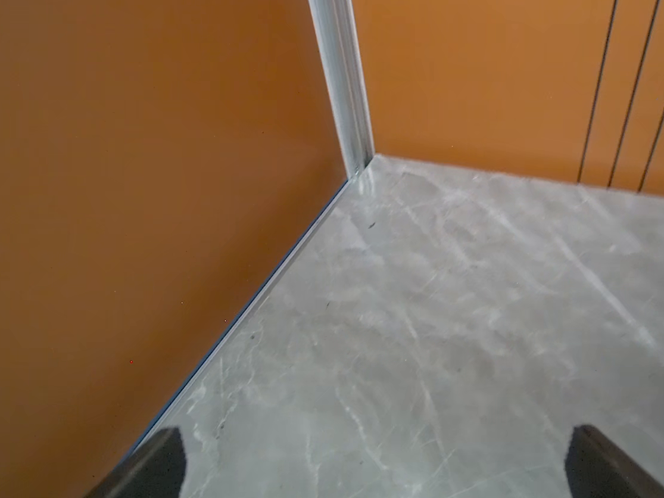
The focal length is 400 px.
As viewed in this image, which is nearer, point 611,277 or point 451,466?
point 451,466

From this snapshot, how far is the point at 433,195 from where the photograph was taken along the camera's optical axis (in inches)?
21.65

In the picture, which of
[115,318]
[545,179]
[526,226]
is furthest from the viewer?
[545,179]

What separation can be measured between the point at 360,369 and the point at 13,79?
348 millimetres

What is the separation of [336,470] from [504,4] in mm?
487

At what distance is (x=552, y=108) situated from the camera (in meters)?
0.474

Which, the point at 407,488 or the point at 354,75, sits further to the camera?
the point at 354,75

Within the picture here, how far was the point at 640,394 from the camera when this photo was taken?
0.315 m

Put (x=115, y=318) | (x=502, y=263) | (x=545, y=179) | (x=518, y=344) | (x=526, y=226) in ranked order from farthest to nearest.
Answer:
(x=545, y=179) → (x=526, y=226) → (x=502, y=263) → (x=115, y=318) → (x=518, y=344)

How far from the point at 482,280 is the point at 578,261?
0.109 metres

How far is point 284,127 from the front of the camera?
535 millimetres

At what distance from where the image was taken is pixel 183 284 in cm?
46.0

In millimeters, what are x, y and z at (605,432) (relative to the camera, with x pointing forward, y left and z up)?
(304, -218, -136)

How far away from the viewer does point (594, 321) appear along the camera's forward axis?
367 mm

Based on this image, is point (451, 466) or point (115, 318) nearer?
point (451, 466)

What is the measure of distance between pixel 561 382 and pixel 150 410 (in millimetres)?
411

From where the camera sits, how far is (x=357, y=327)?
42.9cm

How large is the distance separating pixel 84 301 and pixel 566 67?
553 millimetres

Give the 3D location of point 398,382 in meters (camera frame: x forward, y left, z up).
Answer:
(0.377, -0.064, -0.116)

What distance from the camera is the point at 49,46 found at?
0.315 meters

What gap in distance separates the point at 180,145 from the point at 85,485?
315mm

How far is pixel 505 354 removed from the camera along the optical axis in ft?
1.209

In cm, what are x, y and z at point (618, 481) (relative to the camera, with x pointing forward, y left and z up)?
(7.6, -5.7, -4.3)
